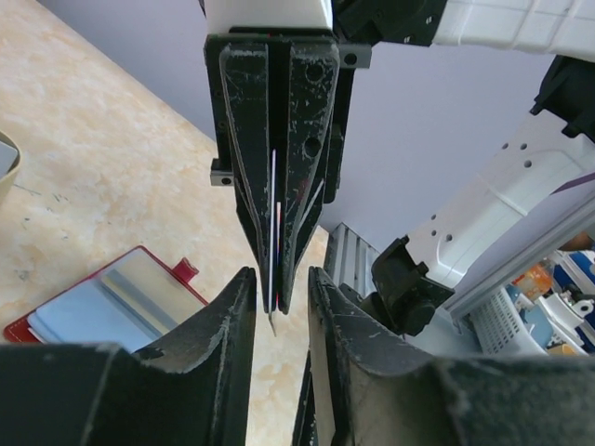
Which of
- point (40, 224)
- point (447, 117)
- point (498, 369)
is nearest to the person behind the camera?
point (498, 369)

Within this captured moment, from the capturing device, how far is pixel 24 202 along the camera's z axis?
0.350m

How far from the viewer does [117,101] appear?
58.5cm

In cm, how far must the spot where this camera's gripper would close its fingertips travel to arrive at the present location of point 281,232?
4.4

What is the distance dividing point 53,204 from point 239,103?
0.939ft

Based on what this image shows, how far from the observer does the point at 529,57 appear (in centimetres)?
65.0

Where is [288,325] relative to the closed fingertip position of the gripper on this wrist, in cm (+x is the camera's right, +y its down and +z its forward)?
(-0.5, 10.3, 32.9)

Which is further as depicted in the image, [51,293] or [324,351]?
[51,293]

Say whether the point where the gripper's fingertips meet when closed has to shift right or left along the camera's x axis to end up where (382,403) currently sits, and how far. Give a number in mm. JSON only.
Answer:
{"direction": "right", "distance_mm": 17}

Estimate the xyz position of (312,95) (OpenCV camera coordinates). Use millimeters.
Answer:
(6, -55, 175)

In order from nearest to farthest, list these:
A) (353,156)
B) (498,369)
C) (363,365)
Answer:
(498,369), (363,365), (353,156)

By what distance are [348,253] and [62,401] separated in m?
0.719

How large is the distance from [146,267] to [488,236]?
34.5 centimetres

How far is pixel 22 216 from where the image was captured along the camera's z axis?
1.108ft

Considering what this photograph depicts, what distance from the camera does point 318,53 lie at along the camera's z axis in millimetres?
168

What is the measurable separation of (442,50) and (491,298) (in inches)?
19.00

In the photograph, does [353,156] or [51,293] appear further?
[353,156]

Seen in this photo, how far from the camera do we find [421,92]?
0.697 metres

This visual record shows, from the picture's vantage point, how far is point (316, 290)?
120 millimetres

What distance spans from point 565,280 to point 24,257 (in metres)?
1.604

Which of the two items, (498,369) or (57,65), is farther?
(57,65)

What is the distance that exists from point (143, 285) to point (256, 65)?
10.20 inches

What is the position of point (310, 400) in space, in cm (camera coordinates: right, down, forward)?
(1.3, 18.4, 41.4)

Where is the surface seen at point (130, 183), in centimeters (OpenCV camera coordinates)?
(-19.9, -4.7, 46.9)

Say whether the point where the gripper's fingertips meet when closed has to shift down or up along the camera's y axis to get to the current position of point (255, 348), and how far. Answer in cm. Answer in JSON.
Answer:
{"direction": "down", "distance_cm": 11.1}

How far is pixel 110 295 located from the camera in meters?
0.330

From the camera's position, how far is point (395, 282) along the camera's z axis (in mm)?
463
